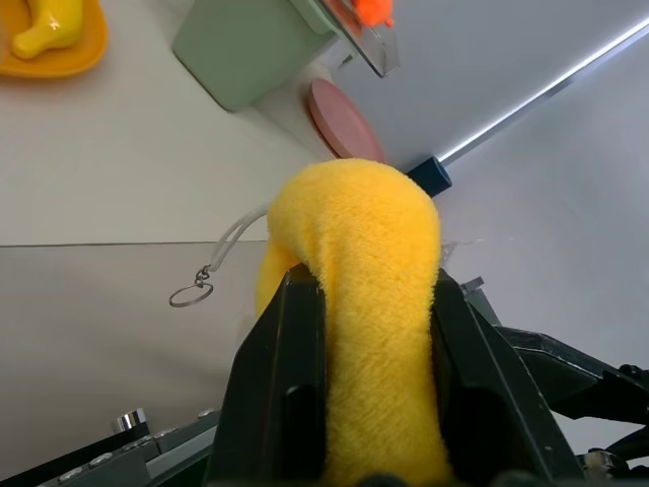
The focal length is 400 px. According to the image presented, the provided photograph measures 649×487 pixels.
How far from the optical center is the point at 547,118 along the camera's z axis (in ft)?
3.028

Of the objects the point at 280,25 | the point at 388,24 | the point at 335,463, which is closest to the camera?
the point at 335,463

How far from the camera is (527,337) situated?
0.408ft

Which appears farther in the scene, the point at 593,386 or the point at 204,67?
the point at 204,67

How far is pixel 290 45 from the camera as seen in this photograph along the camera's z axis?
15.11 inches

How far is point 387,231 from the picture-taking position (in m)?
0.076

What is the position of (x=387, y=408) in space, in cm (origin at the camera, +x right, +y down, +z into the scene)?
(1.0, 2.6, 6.3)

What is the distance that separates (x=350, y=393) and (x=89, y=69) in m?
0.357

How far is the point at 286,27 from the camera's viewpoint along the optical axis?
0.375 metres

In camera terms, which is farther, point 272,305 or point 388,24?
point 388,24

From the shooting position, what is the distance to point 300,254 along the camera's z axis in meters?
0.087

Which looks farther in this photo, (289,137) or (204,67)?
(289,137)

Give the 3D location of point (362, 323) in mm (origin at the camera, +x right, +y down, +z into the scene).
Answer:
(7, 13, 69)

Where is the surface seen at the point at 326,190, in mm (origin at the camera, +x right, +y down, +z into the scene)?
(0, -12, 84)

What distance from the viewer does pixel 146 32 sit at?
15.94 inches

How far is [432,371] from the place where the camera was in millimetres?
67

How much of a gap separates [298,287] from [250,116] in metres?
0.460

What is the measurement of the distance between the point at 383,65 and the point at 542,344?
1.224 ft

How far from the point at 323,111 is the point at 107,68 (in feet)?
1.213

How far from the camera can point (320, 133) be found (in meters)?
0.651

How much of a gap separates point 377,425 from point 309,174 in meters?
0.056

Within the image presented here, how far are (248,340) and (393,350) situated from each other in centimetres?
2.4

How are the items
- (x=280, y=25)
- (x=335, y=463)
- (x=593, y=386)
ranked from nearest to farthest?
(x=335, y=463)
(x=593, y=386)
(x=280, y=25)
